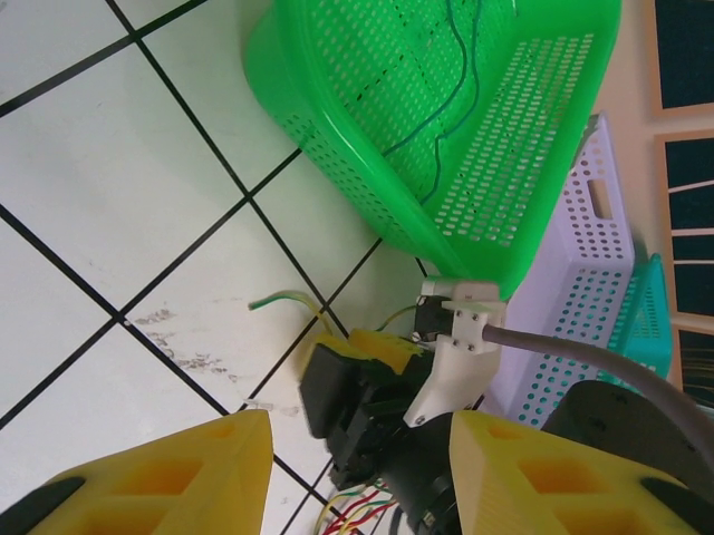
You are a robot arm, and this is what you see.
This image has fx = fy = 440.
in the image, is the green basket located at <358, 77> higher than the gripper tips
Yes.
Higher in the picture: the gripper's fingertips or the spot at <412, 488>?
The gripper's fingertips.
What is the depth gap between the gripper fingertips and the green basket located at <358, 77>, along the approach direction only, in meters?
~0.278 m.
